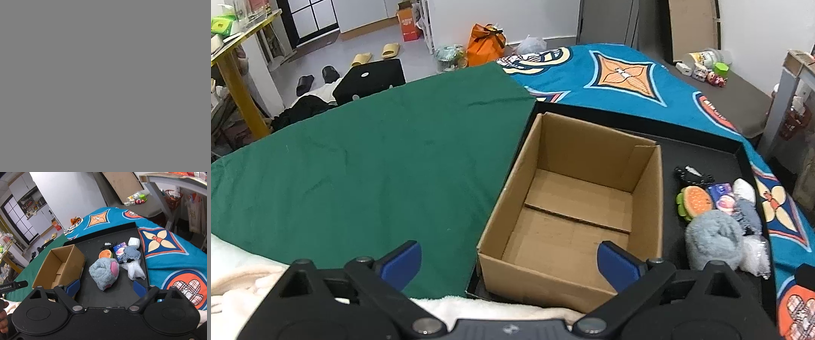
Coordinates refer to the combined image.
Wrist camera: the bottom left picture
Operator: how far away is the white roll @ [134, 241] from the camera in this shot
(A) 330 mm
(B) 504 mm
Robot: (A) 330 mm
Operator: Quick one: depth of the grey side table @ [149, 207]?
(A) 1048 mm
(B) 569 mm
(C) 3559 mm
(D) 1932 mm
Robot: (B) 569 mm
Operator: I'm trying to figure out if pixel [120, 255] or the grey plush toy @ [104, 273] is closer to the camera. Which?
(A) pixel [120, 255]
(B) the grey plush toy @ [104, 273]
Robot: (B) the grey plush toy @ [104, 273]
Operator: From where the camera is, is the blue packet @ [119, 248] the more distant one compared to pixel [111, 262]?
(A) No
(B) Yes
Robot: (B) Yes
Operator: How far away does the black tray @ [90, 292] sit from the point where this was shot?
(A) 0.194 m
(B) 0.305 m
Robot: (B) 0.305 m
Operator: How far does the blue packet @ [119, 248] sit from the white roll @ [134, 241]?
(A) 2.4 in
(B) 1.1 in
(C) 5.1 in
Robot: (A) 2.4 in
